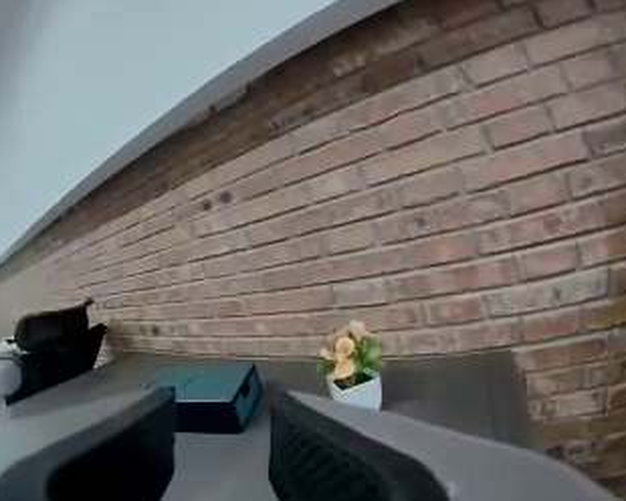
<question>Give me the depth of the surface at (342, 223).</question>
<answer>66cm</answer>
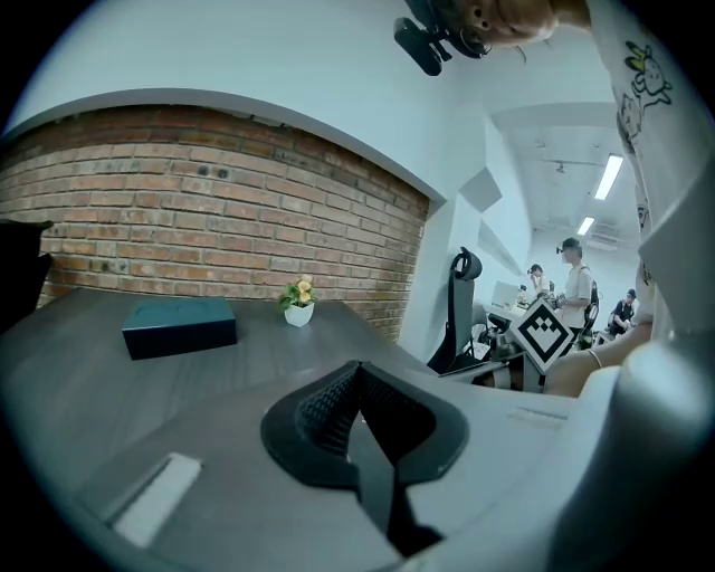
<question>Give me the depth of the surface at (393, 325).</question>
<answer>109cm</answer>
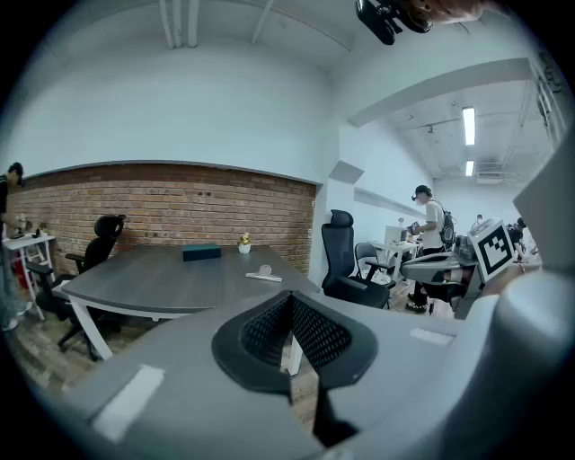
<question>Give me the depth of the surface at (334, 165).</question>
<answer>119cm</answer>
